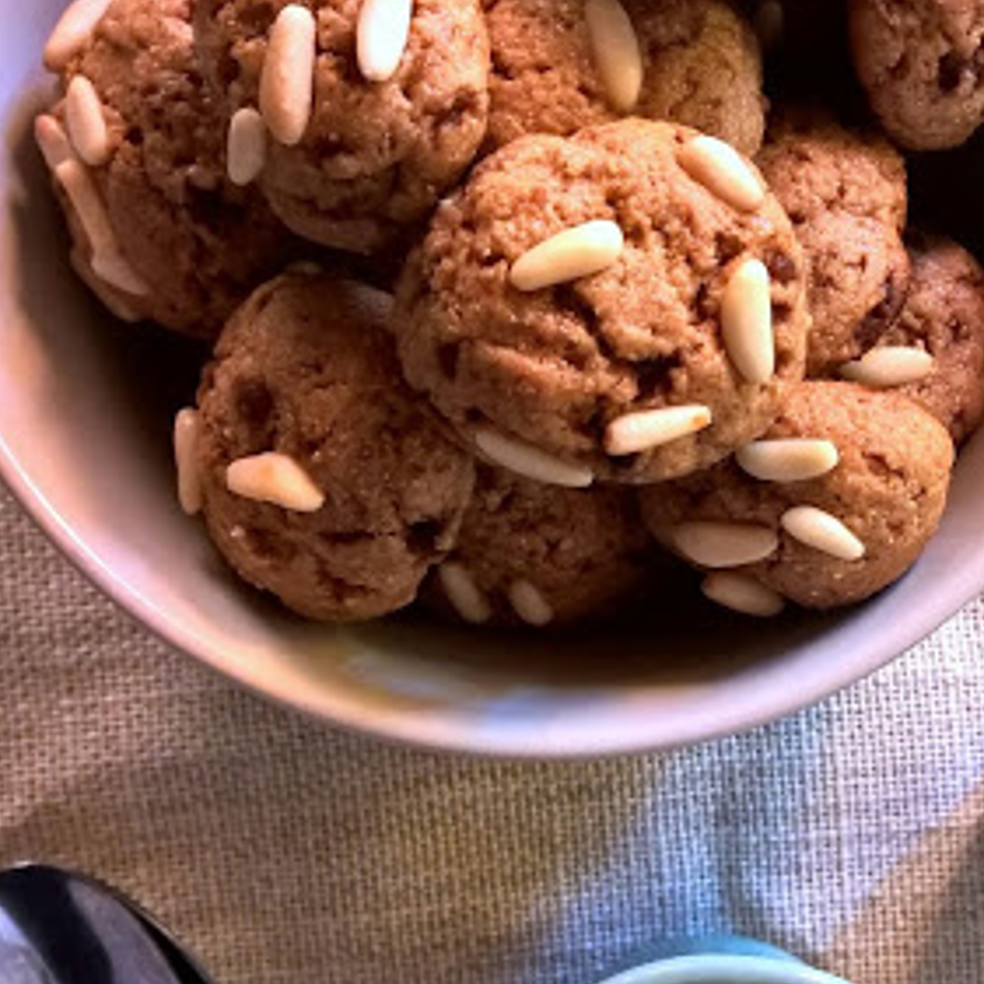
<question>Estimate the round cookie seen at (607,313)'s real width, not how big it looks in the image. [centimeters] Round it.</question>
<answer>About 4 centimetres</answer>
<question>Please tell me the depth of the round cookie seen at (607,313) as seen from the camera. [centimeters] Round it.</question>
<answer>About 28 centimetres</answer>
